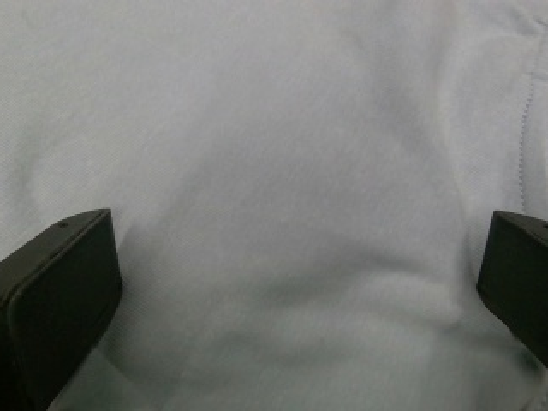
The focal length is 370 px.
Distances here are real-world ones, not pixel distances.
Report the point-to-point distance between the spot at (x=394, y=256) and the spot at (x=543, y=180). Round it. 2 inches
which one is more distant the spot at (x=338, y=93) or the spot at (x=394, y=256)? the spot at (x=338, y=93)
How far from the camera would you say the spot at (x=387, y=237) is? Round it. 5 inches
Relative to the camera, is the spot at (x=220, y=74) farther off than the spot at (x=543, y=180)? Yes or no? yes
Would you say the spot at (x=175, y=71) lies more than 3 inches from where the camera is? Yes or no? yes
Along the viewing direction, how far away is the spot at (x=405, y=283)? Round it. 4 inches
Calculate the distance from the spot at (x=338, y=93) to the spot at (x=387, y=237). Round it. 2 inches
